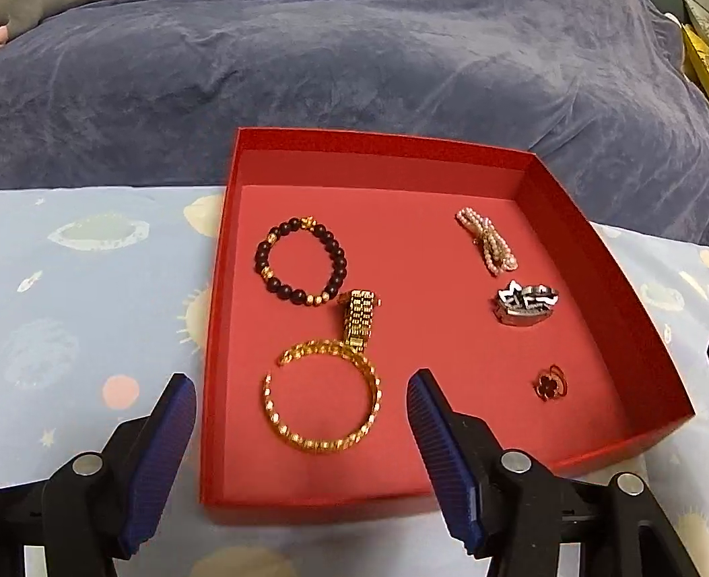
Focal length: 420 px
Which one is more in the foreground, the shallow red tray at (604, 256) or the blue-grey throw at (335, 13)?

The shallow red tray

Given point (235, 236) and point (392, 453), return the one farther from the camera.

Point (235, 236)

which one closer to camera, point (338, 282) or point (398, 205)?

Point (338, 282)

